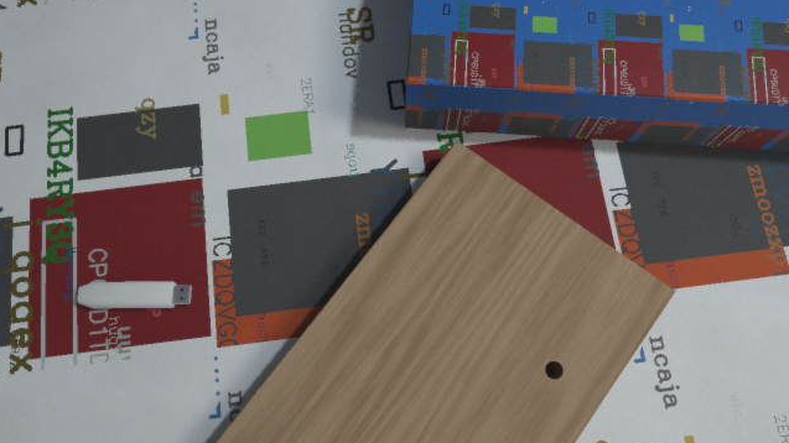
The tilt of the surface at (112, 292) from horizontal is 0 degrees.
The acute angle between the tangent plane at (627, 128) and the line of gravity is 0 degrees.
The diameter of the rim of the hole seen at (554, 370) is 0.7 cm.
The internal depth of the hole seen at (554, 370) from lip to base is 1.4 cm.
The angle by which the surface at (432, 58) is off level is 0 degrees.
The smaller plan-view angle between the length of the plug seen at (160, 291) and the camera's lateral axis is 0 degrees.
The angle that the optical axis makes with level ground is 73 degrees.
